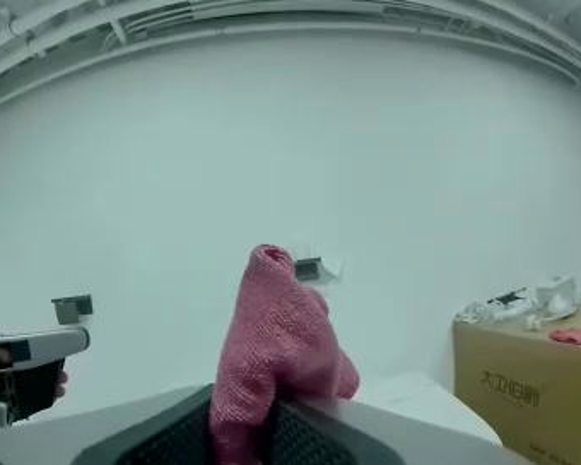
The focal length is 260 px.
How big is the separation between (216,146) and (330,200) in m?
0.61

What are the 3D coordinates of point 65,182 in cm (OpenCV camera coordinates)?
(-116.1, -30.4, 105.2)

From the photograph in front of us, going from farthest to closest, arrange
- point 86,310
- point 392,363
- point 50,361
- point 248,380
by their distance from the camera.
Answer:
1. point 392,363
2. point 86,310
3. point 50,361
4. point 248,380

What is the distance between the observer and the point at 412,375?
1.06 metres

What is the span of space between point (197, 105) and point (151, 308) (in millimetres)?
1053

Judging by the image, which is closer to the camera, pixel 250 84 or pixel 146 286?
pixel 146 286

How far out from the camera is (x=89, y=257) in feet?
3.34

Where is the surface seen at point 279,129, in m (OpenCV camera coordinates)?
(-0.047, -0.523, 1.283)

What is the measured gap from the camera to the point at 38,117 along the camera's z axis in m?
1.07

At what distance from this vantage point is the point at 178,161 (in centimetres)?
117.0

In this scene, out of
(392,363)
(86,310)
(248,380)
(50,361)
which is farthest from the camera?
(392,363)

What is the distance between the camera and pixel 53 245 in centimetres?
99.0

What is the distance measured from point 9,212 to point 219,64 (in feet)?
4.86

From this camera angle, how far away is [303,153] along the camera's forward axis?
1280 mm

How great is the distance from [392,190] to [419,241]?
11.60 inches

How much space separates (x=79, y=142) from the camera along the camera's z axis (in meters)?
1.10

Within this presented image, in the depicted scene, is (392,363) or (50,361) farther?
(392,363)

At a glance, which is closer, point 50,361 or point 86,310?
point 50,361

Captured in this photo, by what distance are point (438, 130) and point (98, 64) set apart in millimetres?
2062

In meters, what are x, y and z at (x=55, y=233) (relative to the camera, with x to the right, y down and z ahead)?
(-1.192, -0.029, 1.001)

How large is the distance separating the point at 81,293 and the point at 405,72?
2235 millimetres

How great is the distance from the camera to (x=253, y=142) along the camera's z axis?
124.8 cm

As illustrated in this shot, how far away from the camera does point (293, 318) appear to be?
0.313 ft
